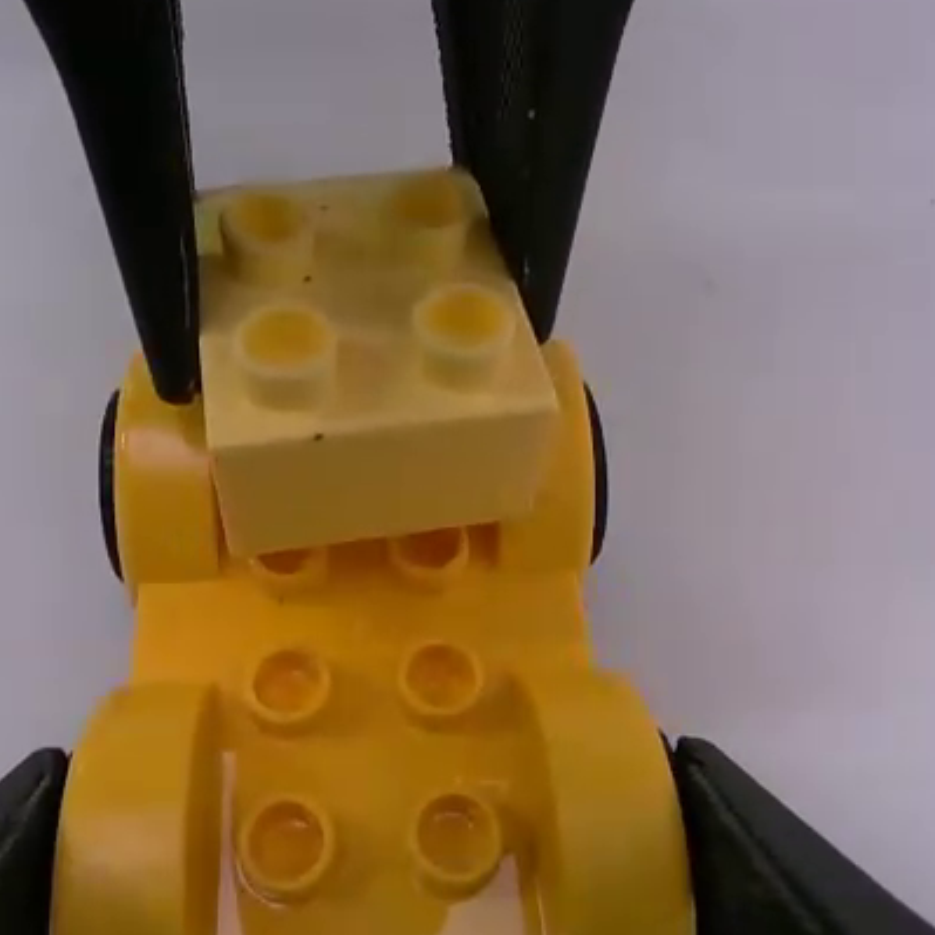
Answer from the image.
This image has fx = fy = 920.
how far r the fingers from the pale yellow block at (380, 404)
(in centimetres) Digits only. 4.1
